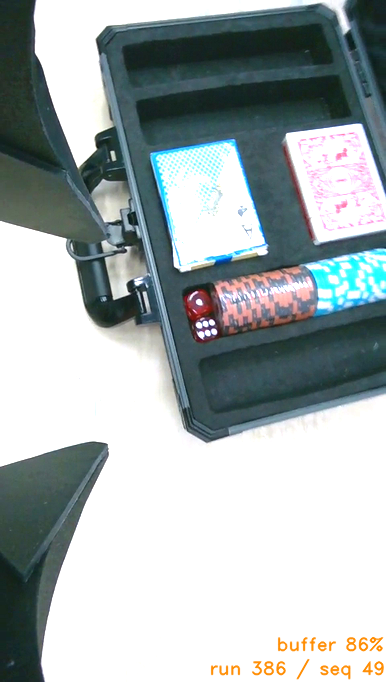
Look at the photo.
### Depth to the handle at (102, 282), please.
approx. 277 millimeters

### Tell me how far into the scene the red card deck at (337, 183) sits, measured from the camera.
approx. 267 millimeters

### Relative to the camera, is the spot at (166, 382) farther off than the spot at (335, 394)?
yes

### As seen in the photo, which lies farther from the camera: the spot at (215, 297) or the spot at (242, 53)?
the spot at (242, 53)

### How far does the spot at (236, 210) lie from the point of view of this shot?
approx. 252 millimeters

